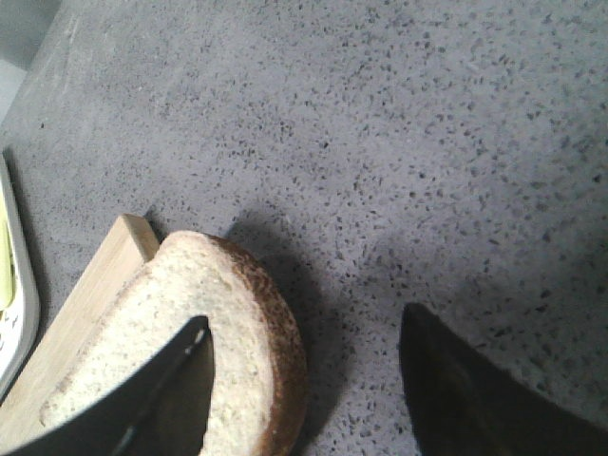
1. Determine whether point x=513, y=217 is positioned farther from the camera than point x=153, y=430. (Y/N)
Y
2. Which is further off, point x=227, y=63 or point x=535, y=424?
point x=227, y=63
3. Does point x=540, y=403 lie farther from the camera than point x=439, y=304? (Y/N)
N
4. So how far away from us is point x=508, y=203 in this picture, in centimeters? Digits only.
14.5
